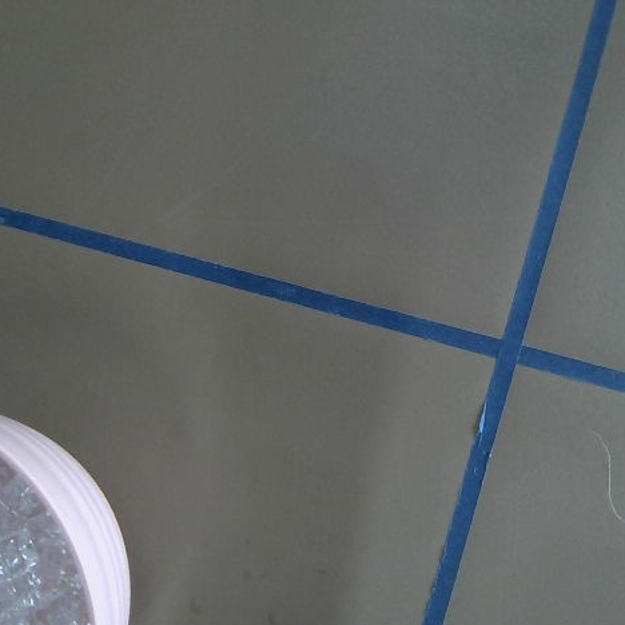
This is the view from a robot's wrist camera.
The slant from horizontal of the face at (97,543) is 78°.
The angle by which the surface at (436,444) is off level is 0°.
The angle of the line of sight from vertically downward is 10°.
